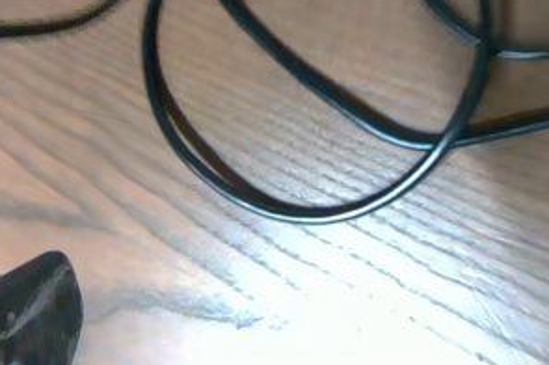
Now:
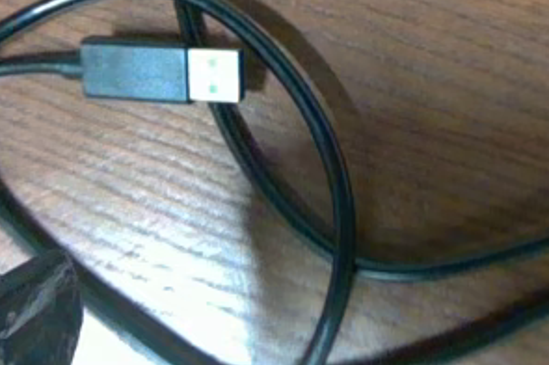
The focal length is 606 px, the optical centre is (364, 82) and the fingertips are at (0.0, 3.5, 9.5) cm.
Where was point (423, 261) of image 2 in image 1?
out of view
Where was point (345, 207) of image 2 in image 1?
[487, 6]
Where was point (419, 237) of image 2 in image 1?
[548, 32]
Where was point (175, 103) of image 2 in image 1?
out of view
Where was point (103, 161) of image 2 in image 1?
out of view
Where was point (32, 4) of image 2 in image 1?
out of view
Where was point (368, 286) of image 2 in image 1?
[508, 68]
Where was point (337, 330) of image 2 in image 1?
[480, 97]
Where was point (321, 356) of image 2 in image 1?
[465, 115]
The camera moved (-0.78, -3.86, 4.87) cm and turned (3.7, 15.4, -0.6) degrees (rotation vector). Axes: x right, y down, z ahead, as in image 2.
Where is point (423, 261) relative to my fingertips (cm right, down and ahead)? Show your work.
Match in image 1: out of view, so can't triangulate
Depth by eye ≈ 13.7 cm
Right of the camera = (x − centre x) × depth / focal length = (423 − 364) × 13.7 / 606 = 1.3 cm
Down from the camera = (y − centre y) × depth / focal length = (261 − 82) × 13.7 / 606 = 4.0 cm
Offset = (right, down, depth) − fingertips = (1.3, 4.0, 13.7) − (0.0, 3.5, 9.5) = (1.3, 0.5, 4.2) cm
Would the fingertips close on that exact spot? no
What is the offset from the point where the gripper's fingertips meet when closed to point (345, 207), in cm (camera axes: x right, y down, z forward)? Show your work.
Match in image 1: (487, 6)
Lens distortion: small
With the camera's turn undone = (487, 6) rotated by (-3.7, -15.4, 0.6) degrees = (323, 47)
Disparity in y = 47 − 207 = -160 px
Pixels from centre = 47 − 82 = -35 px
Depth = (focal length × move down − pixels from centre × move ahead) / disparity = (606 × (-3.86) − (-35) × 4.87) / (-160) = (-2339.16 − (-170.45)) / (-160) = -2168.71 / (-160) = 13.6 cm
Right of the camera = (x − centre x) × depth / focal length = (345 − 364) × 13.6 / 606 = -0.4 cm
Down from the camera = (y − centre y) × depth / focal length = (207 − 82) × 13.6 / 606 = 2.8 cm
Offset = (right, down, depth) − fingertips = (-0.4, 2.8, 13.6) − (0.0, 3.5, 9.5) = (-0.4, -0.7, 4.1) cm
Would the fingertips close on that exact spot? no
